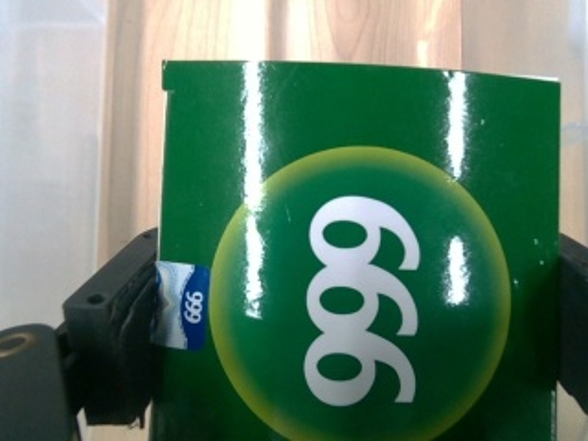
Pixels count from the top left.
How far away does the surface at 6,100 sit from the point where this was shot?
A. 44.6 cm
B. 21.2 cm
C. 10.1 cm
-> B.
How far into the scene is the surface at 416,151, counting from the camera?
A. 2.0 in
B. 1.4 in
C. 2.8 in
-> C.
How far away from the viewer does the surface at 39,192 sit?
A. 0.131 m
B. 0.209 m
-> B.
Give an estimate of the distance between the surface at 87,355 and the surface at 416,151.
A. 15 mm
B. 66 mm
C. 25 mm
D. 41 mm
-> B.
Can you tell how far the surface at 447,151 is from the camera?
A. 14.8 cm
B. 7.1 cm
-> B.
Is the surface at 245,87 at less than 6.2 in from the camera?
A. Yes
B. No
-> A.
